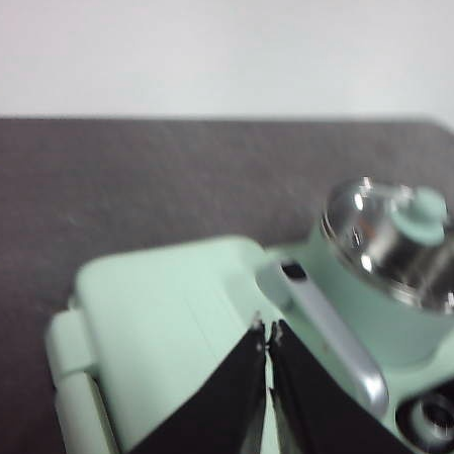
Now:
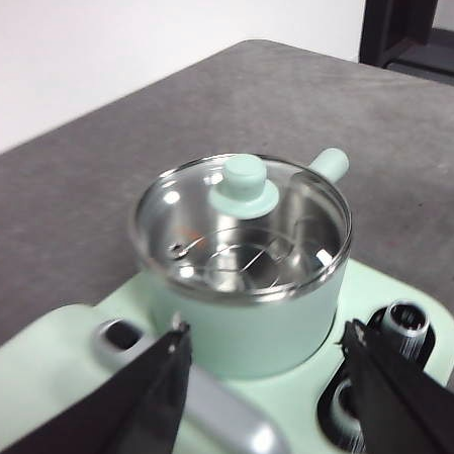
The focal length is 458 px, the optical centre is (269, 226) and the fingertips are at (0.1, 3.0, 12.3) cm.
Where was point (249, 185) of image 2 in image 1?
[428, 217]
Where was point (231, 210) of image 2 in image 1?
[404, 229]
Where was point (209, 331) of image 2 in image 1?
[350, 299]
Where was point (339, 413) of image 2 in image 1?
[419, 416]
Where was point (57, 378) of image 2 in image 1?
[231, 279]
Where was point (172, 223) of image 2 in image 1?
[355, 216]
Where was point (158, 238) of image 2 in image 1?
[338, 221]
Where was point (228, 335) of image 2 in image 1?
[361, 309]
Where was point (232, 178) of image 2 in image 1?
[418, 205]
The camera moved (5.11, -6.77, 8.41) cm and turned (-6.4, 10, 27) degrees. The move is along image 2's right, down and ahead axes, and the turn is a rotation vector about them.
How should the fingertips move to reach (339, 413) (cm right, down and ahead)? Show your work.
In image 1: (419, 416)
Lens distortion: small
Without the rotation = (419, 416) rotated by (6.4, -10, -27) degrees = (386, 289)
Parallax in y = 289 - 413 = -124 px
Pixels from centre = 289 - 226 = 63 px
Depth = (focal length * move down - pixels from centre * move ahead) / parallax = (458 * (-6.77) - 63 * 8.41) / (-124) = (-3100.66 - 529.83) / (-124) = -3630.49 / (-124) = 29.3 cm
Right of the camera = (x - centre x) * depth / focal length = (339 - 269) * 29.3 / 458 = 4.5 cm
Down from the camera = (y - centre y) * depth / focal length = (413 - 226) * 29.3 / 458 = 12.0 cm
From the fingertips = (right, down, depth) - fingertips = (4.5, 12.0, 29.3) - (0.1, 3.0, 12.3) = (4.4, 9.0, 17.0) cm
If I closed now, would that point be between the fingertips? no
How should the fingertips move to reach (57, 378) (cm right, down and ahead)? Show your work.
In image 1: (231, 279)
Lens distortion: small
Without the rotation = (231, 279) rotated by (6.4, -10, -27) degrees = (169, 260)
Parallax in y = 260 - 378 = -118 px
Pixels from centre = 260 - 226 = 34 px
Depth = (focal length * move down - pixels from centre * move ahead) / parallax = (458 * (-6.77) - 34 * 8.41) / (-118) = (-3100.66 - 285.94) / (-118) = -3386.6 / (-118) = 28.7 cm
Right of the camera = (x - centre x) * depth / focal length = (57 - 269) * 28.7 / 458 = -13.3 cm
Down from the camera = (y - centre y) * depth / focal length = (378 - 226) * 28.7 / 458 = 9.5 cm
From the fingertips = (right, down, depth) - fingertips = (-13.3, 9.5, 28.7) - (0.1, 3.0, 12.3) = (-13.4, 6.5, 16.4) cm
If I closed now, would that point be between the fingertips? no
